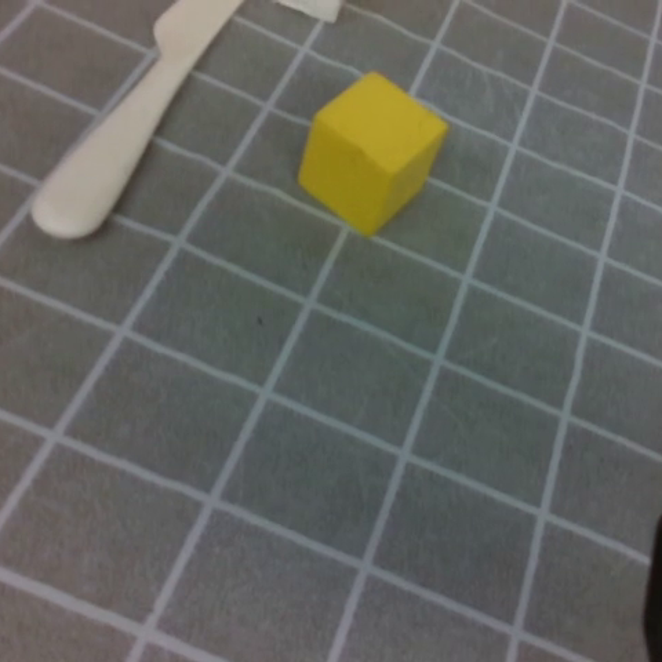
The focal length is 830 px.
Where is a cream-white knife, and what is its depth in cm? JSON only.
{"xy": [82, 192], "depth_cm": 27.5}
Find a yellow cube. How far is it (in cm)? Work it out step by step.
Position in the image: (375, 141)
Endpoints: (327, 205), (410, 97)
Apparent span = √((410 - 327)² + (205 - 97)²) = 136 px
Real span ≈ 4.8 cm
Depth = focal length · real span / apparent span = 830 · 4.8 / 136 = 29.3 cm
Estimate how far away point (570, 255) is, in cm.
33.1
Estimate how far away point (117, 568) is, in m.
0.23
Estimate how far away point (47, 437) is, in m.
0.24
